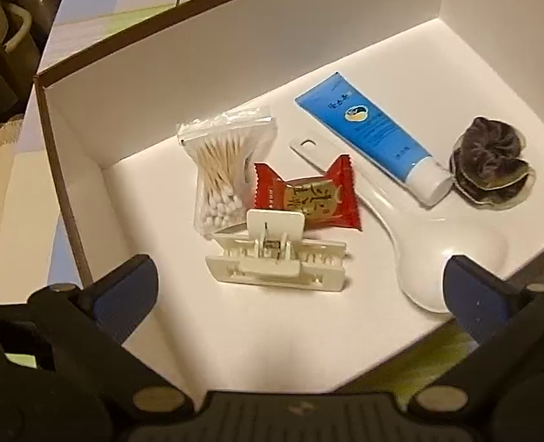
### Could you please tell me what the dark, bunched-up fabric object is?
A hair scrunchie

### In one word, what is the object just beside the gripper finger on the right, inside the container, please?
Spoon

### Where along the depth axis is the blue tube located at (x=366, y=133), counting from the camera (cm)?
34.3 cm

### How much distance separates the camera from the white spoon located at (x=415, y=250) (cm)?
30.8 cm

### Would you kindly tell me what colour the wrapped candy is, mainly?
The wrapped candy is mainly red.

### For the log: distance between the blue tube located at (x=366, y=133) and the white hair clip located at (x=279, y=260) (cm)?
12.2 cm

